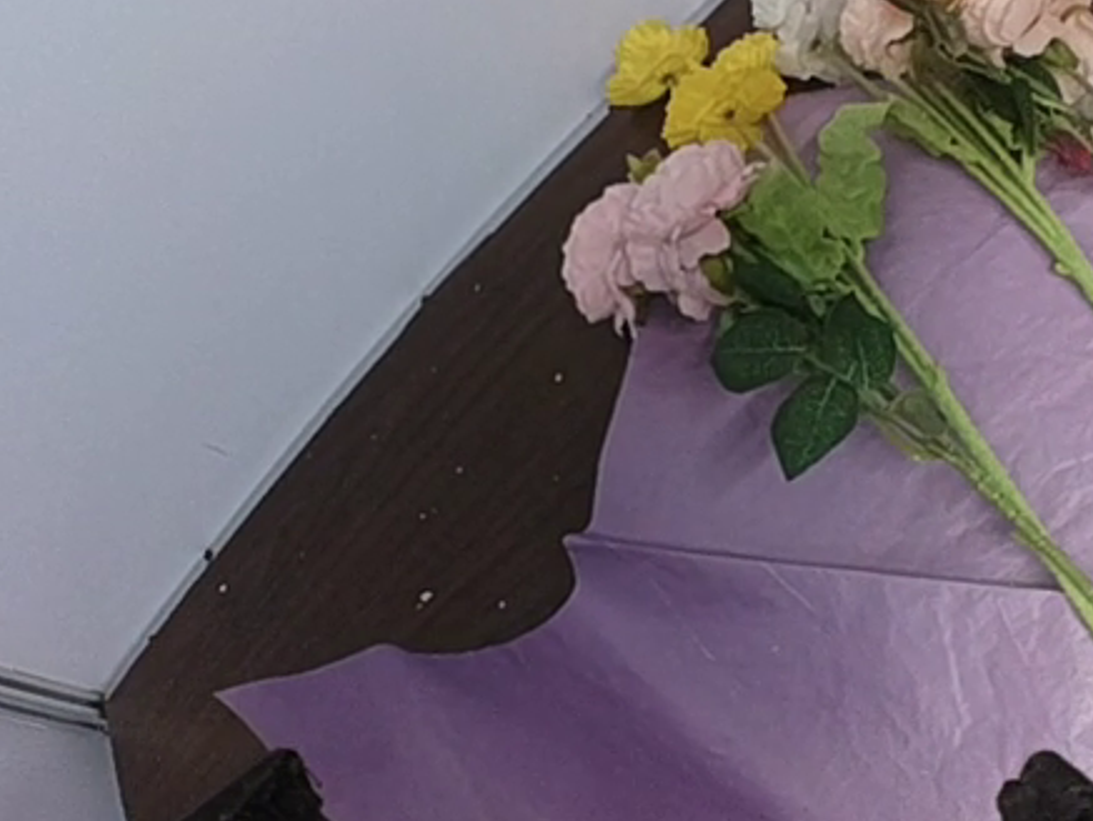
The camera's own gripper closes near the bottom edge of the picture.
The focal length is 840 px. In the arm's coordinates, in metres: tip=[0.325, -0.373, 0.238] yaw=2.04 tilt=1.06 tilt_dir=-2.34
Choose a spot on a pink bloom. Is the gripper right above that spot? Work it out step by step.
Pink bloom: pixel (599, 276)
Going straight down, the gripper lands at: (968, 806)
Gap right in the picture ≈ -0.128 m
Gap up in the picture ≈ 0.239 m
Picture right, in the arm's axes = (cos(yaw), sin(yaw)) = (cos(2.04), sin(2.04)) = (-0.452, 0.892)
Picture up, in the arm's axes = (-sin(yaw), cos(yaw)) = (-0.892, -0.452)
Move = gap right × picture right + gap up × picture up = -0.128 × (-0.452, 0.892) + 0.239 × (-0.892, -0.452) = (-0.155, -0.222) m
Goal = tip + move = (0.325, -0.373) + (-0.155, -0.222) = (0.170, -0.595) m
Distance to move = √((-0.155)² + (-0.222)²) = 0.271 m
Lined up (within 0.02 m)? 0.271 ≥ 0.02, so no
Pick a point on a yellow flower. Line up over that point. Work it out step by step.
Yellow flower: pixel (656, 51)
Going straight down, the gripper lands at: (968, 806)
Gap right in the picture ≈ -0.102 m
Gap up in the picture ≈ 0.403 m
Picture right, in the arm's axes = (cos(yaw), sin(yaw)) = (cos(2.04), sin(2.04)) = (-0.452, 0.892)
Picture up, in the arm's axes = (-sin(yaw), cos(yaw)) = (-0.892, -0.452)
Move = gap right × picture right + gap up × picture up = -0.102 × (-0.452, 0.892) + 0.403 × (-0.892, -0.452) = (-0.313, -0.273) m
Goal = tip + move = (0.325, -0.373) + (-0.313, -0.273) = (0.012, -0.646) m
Distance to move = √((-0.313)² + (-0.273)²) = 0.415 m
Lined up before the move (within 0.02 m)? 0.415 ≥ 0.02, so no
